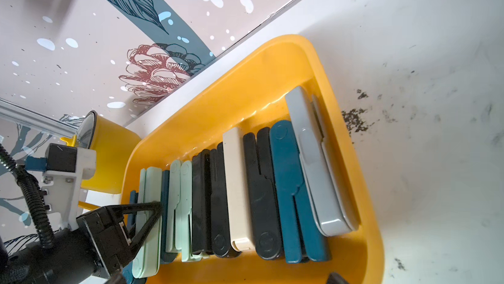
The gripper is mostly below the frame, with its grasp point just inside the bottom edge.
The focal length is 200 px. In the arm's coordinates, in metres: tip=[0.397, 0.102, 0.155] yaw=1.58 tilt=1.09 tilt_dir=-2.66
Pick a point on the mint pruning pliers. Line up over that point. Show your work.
Mint pruning pliers: pixel (153, 182)
Where the gripper would land: (324, 279)
Error right in the image ≈ -0.218 m
Error up in the image ≈ 0.125 m
Image right, in the arm's axes = (cos(yaw), sin(yaw)) = (cos(1.58), sin(1.58)) = (-0.009, 1.000)
Image up, in the arm's axes = (-sin(yaw), cos(yaw)) = (-1.000, -0.009)
Move = error right · image right + error up · image up = -0.218 · (-0.009, 1.000) + 0.125 · (-1.000, -0.009) = (-0.123, -0.219) m
Goal = tip + move = (0.397, 0.102) + (-0.123, -0.219) = (0.274, -0.117) m
Distance to move = √((-0.123)² + (-0.219)²) = 0.251 m
Lined up before moving (within 0.02 m)? 0.251 ≥ 0.02, so no
